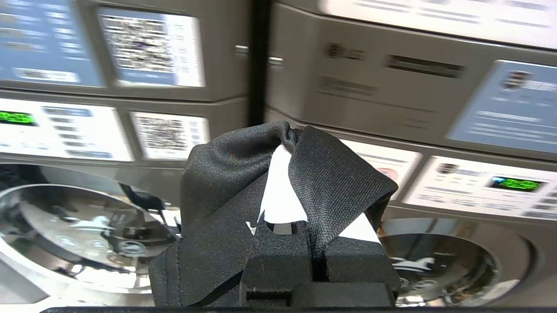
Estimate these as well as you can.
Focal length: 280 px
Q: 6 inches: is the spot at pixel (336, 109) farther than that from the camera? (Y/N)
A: Y
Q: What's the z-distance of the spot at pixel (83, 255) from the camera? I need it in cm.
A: Around 72 centimetres.
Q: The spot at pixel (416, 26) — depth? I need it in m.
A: I'd estimate 0.26 metres.
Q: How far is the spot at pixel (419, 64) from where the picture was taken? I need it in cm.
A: Its depth is about 29 centimetres.
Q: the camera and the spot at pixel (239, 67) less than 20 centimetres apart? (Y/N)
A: N
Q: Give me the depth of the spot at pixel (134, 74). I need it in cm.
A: Around 34 centimetres.
